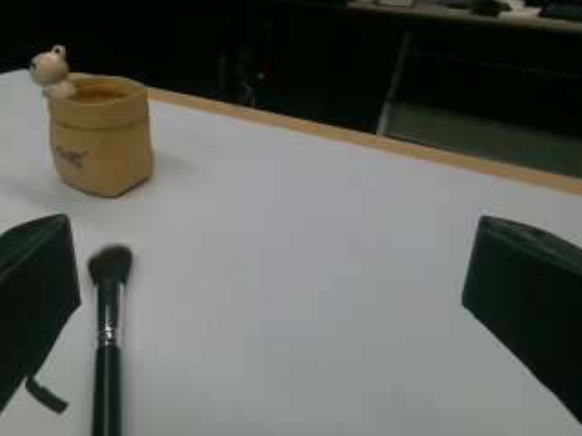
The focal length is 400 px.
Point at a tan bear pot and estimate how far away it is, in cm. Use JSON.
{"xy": [100, 118], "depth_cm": 28.0}
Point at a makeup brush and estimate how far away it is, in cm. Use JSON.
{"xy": [111, 260], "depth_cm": 23.1}
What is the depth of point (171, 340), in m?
0.204
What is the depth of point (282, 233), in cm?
28.6
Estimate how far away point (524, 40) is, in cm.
89.4
